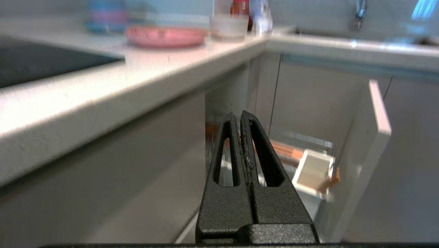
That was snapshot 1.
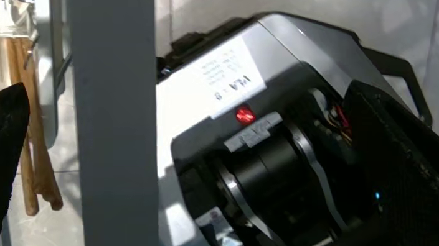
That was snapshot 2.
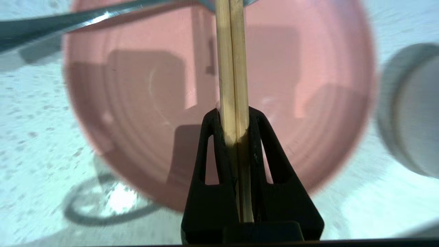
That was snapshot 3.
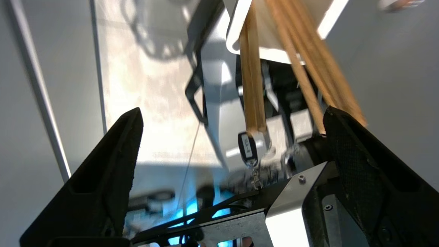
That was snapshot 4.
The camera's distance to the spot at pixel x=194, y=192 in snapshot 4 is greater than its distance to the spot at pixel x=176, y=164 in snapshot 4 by 0.227 m.
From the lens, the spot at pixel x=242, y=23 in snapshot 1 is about 0.607 m away.
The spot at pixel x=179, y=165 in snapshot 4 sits 1.276 m from the camera.
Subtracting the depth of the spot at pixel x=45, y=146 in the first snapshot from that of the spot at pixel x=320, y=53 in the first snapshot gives 0.440 m.
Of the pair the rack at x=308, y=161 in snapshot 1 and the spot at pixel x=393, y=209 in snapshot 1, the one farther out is the spot at pixel x=393, y=209 in snapshot 1.
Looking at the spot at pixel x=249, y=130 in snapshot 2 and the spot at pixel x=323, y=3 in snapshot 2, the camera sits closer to the spot at pixel x=249, y=130 in snapshot 2.
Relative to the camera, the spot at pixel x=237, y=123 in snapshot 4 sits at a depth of 0.767 m.
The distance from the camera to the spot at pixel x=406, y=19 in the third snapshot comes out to 0.197 m.
